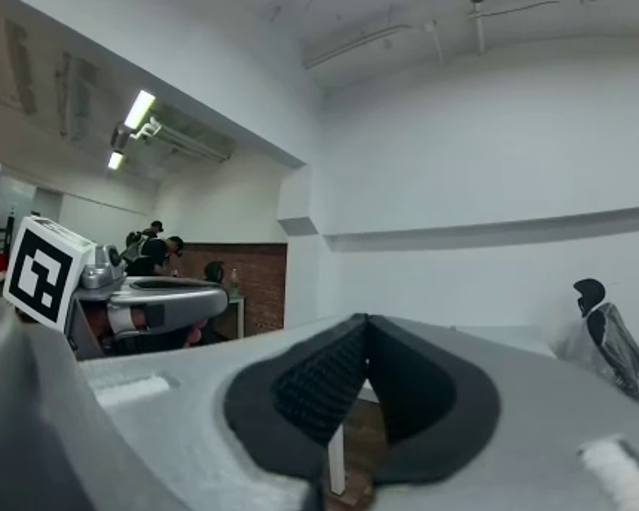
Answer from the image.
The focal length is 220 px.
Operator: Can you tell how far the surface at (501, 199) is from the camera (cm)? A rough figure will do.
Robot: 99 cm
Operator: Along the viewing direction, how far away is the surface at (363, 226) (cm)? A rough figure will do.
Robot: 157 cm
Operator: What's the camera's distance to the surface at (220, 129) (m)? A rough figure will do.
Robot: 1.35 m
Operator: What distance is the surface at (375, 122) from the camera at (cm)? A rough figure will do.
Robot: 154 cm
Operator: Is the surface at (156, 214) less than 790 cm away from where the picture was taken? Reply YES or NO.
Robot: YES
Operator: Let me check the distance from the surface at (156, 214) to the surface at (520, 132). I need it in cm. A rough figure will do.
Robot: 662 cm
